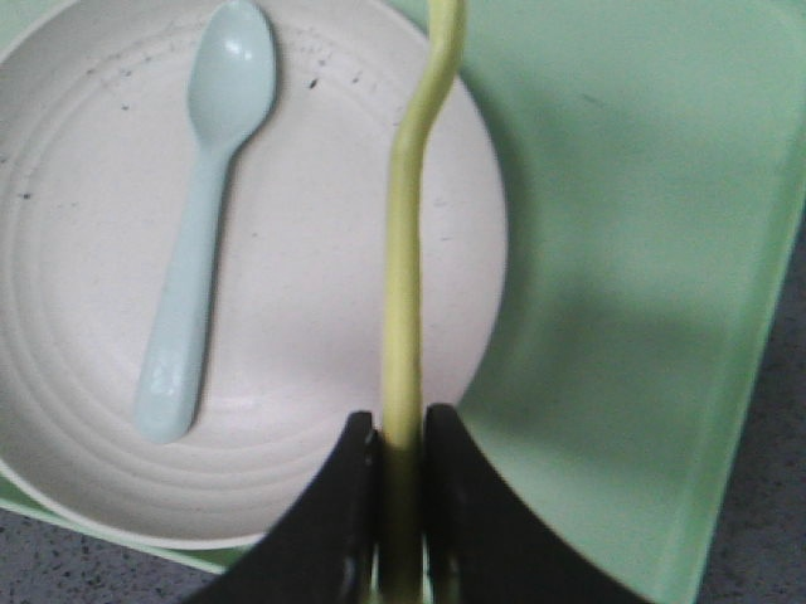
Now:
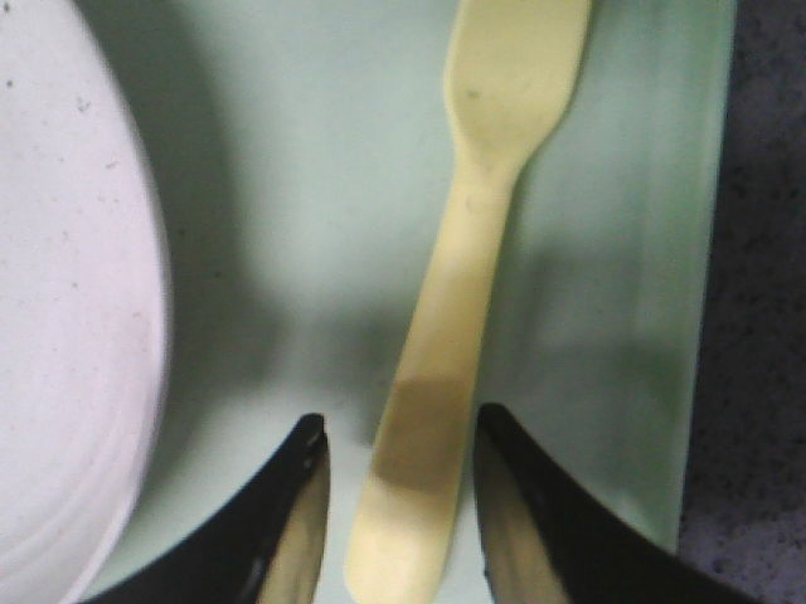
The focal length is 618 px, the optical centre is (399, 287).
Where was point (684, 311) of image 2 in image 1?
[745, 391]
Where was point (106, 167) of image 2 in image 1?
[447, 234]
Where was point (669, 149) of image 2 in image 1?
[750, 303]
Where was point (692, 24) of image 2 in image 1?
[771, 245]
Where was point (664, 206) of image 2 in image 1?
[743, 332]
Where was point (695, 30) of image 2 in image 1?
[772, 248]
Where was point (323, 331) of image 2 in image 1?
[533, 359]
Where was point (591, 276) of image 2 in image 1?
[696, 362]
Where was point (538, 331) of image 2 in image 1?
[661, 387]
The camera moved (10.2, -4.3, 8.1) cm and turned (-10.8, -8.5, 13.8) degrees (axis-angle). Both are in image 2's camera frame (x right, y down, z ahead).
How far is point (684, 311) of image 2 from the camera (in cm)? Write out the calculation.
Match in image 1: (745, 391)
Lens distortion: small
With the camera's turn undone = (745, 391) rotated by (10.8, 8.5, -13.8) degrees = (879, 173)
Parallax in x = 879 - 684 = 195 px
Pixels from centre = 879 - 399 = 480 px
Depth = (focal length * move right - pixels from centre * move ahead) / parallax = (618 * 10.2 - 480 * 8.1) / 195 = (6303.6 - 3888) / 195 = 2415.6 / 195 = 12.4 cm
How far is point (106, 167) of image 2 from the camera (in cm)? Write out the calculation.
Match in image 1: (447, 234)
Lens distortion: small
With the camera's turn undone = (447, 234) rotated by (10.8, 8.5, -13.8) degrees = (514, 90)
Parallax in x = 514 - 106 = 408 px
Pixels from centre = 514 - 399 = 115 px
Depth = (focal length * move right - pixels from centre * move ahead) / parallax = (618 * 10.2 - 115 * 8.1) / 408 = (6303.6 - 931.5) / 408 = 5372.1 / 408 = 13.2 cm
